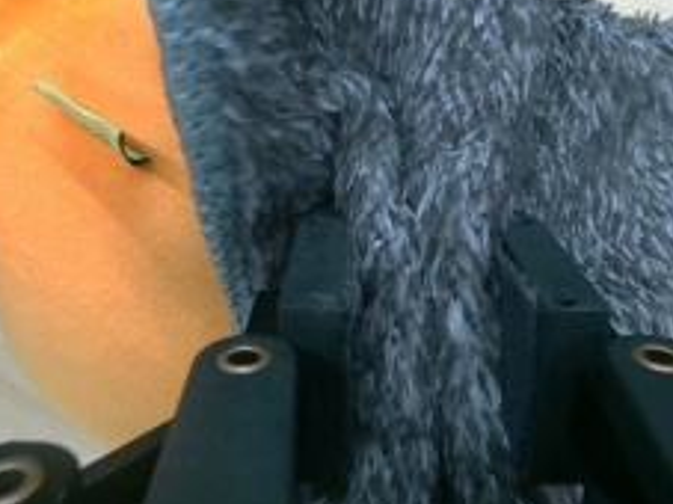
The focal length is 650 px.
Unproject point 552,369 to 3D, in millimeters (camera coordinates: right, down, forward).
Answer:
(26, 14, 76)

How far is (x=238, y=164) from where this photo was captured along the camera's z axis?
0.09m

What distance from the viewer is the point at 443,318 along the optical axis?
8.7 cm

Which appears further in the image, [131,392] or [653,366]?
[131,392]

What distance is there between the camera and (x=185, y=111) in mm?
87

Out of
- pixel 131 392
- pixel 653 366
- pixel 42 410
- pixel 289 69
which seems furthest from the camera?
pixel 42 410

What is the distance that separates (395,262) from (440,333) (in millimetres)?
11

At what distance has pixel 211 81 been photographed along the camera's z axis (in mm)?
86

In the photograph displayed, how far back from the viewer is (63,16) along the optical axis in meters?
0.11

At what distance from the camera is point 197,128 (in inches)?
3.46

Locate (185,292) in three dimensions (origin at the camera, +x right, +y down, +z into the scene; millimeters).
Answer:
(-24, 6, 105)

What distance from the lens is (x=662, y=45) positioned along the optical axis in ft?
0.40

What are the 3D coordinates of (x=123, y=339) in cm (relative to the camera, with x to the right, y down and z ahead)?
(-3.5, 1.4, 10.7)

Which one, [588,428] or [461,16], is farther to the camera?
[461,16]

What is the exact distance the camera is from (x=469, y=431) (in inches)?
3.31

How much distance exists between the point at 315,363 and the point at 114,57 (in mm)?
65

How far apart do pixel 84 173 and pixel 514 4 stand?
2.89 inches

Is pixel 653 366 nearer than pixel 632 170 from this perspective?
Yes

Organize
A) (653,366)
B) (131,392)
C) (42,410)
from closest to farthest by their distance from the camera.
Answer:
1. (653,366)
2. (131,392)
3. (42,410)

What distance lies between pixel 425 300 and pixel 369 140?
25 millimetres

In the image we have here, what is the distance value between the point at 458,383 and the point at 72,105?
0.244 feet

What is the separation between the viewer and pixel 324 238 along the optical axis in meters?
0.09

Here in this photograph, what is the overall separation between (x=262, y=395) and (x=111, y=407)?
5.9 cm
